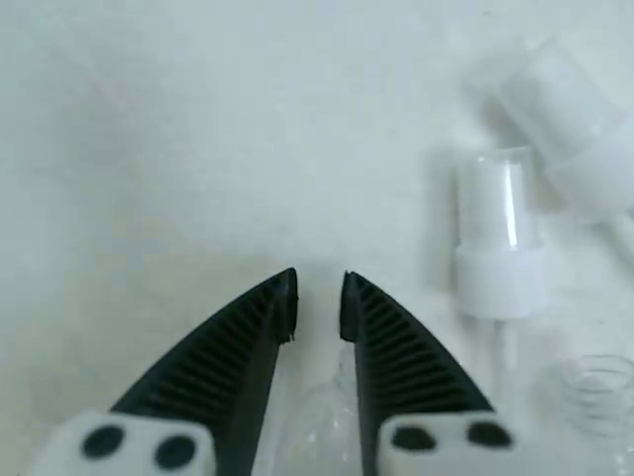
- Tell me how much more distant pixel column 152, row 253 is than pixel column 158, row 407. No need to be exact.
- 6 centimetres
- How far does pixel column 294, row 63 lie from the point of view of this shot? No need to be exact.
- 13 centimetres
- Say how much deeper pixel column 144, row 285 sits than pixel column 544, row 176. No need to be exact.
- 3 centimetres
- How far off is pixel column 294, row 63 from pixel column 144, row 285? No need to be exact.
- 9 centimetres
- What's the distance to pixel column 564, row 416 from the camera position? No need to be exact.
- 13 centimetres
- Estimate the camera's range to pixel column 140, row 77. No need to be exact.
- 14 centimetres
